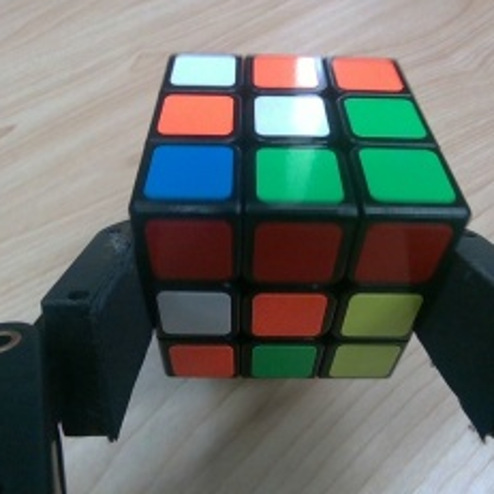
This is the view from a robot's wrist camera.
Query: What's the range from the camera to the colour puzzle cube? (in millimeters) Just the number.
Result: 74
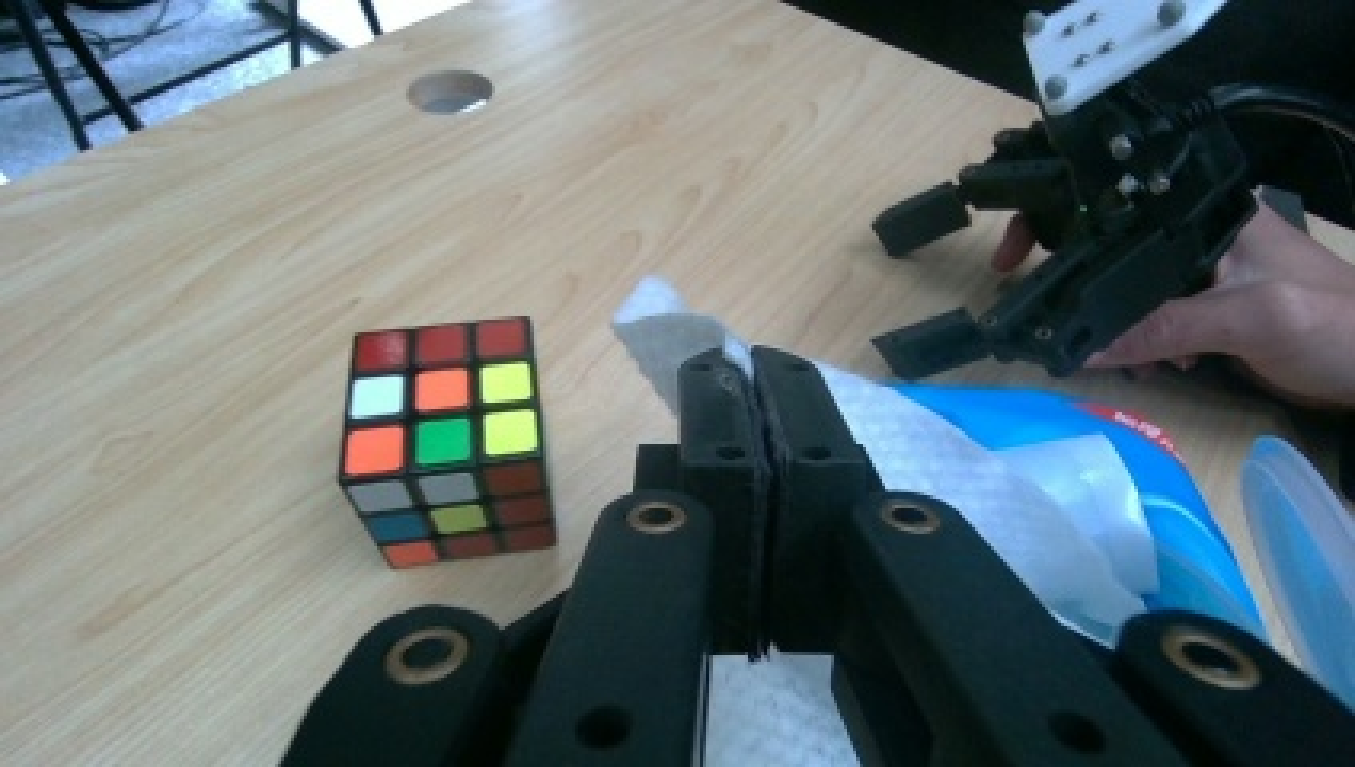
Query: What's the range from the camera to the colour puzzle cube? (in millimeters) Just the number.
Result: 195
